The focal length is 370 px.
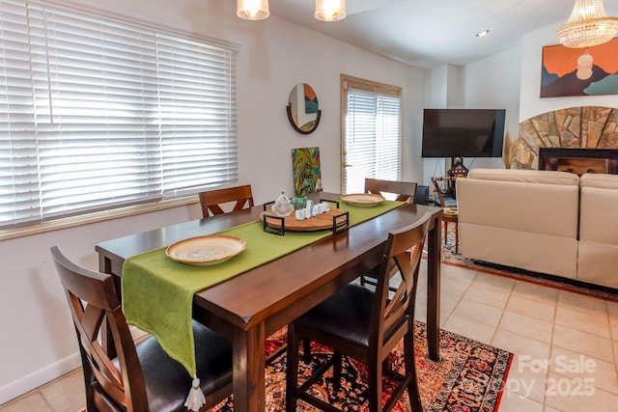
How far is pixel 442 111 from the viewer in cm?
568

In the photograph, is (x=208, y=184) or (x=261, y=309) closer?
(x=261, y=309)

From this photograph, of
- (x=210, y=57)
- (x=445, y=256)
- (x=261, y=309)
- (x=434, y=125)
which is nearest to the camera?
(x=261, y=309)

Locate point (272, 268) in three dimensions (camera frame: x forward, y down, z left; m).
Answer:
(1.31, 0.22, 0.13)

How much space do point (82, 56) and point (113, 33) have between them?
0.79 ft

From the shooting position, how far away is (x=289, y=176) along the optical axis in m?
3.53

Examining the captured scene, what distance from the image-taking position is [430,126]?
226 inches

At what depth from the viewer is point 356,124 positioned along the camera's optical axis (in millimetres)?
4578

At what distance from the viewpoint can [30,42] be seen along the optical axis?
1842mm

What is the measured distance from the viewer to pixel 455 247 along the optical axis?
3982mm

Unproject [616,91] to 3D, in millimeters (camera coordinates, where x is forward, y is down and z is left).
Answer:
(4840, -1496, -4003)

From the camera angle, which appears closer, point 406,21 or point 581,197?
point 581,197

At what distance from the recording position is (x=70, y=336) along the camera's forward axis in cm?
212

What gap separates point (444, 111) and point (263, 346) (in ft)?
17.9

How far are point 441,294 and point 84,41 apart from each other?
2970 mm

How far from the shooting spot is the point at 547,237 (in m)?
3.03

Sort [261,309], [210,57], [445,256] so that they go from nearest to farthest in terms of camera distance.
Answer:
[261,309], [210,57], [445,256]

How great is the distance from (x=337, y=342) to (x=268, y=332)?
0.53m

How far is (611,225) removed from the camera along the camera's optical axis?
271cm

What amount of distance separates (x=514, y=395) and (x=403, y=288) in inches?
38.3

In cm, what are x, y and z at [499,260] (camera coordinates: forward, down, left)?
(335, 50, -172)

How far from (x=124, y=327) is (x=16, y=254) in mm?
1329

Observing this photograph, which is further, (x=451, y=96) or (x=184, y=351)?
(x=451, y=96)
